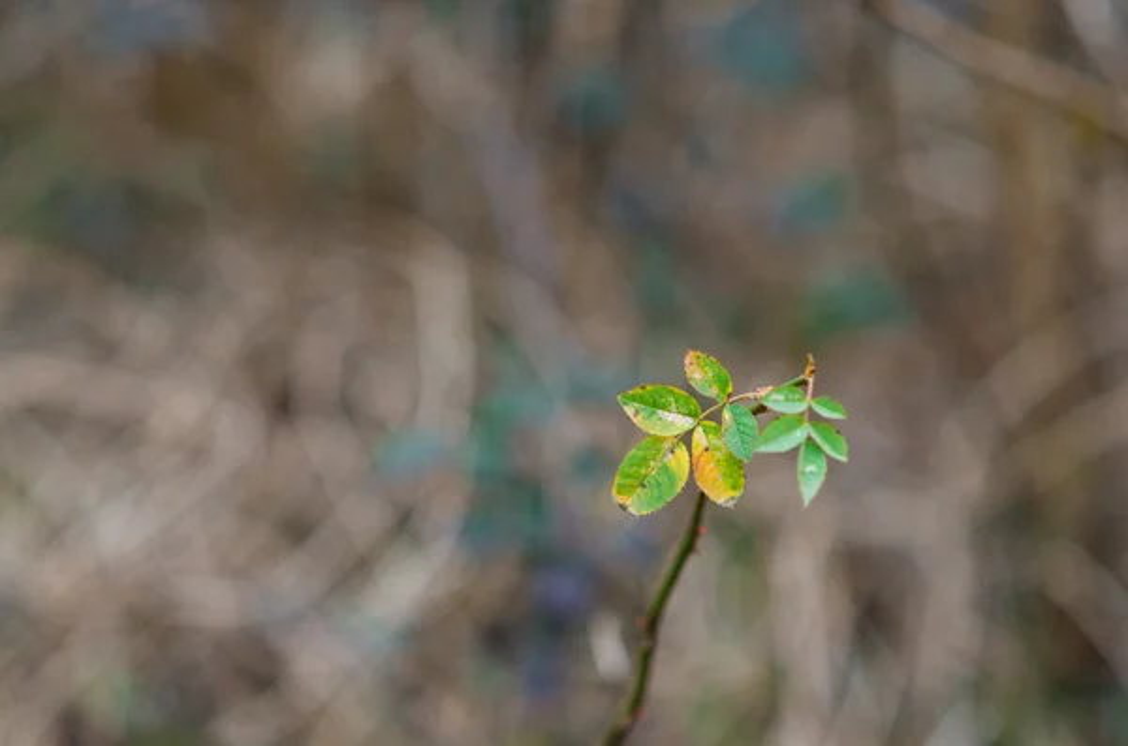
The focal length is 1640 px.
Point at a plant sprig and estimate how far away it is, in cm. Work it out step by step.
Pixel: (722, 436)
Opposite edges: (623, 459), (845, 416)
Size in pixels = sqrt((845 - 623)^2 + (459 - 416)^2) = 226 px
Real size: about 6.5 cm
Depth = focal length * real size / size in pixels = 1640 * 6.5 / 226 = 47.2 cm
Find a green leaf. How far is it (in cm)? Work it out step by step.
Pixel: (717, 465)
Opposite edges: (702, 423), (730, 504)
Size in pixels = sqrt((730 - 702)^2 + (504 - 423)^2) = 86 px
Real size: about 2.4 cm
Depth = focal length * real size / size in pixels = 1640 * 2.4 / 86 = 45.8 cm
